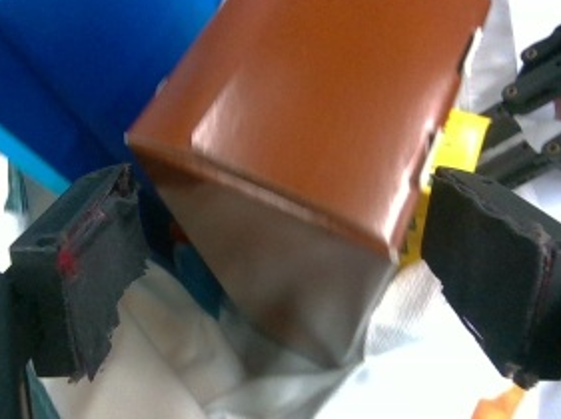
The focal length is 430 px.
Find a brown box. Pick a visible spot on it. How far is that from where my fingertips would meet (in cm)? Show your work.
Where the fingertips would meet: pixel (281, 205), depth ≈ 11.2 cm
Brown box: pixel (306, 128), depth ≈ 7.8 cm
Forward = object depth - fingertip depth = 7.8 - 11.2 = -3.4 cm
Right of the fingertips ≈ 0.1 cm
Down from the fingertips ≈ -1.6 cm
Total distance = sqrt(forward^2 + right^2 + down^2) = sqrt((-3.4)^2 + 0.1^2 + (-1.6)^2) = 3.8 cm
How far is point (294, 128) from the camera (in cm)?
7.9
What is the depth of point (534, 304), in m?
0.068
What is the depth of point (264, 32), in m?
0.089
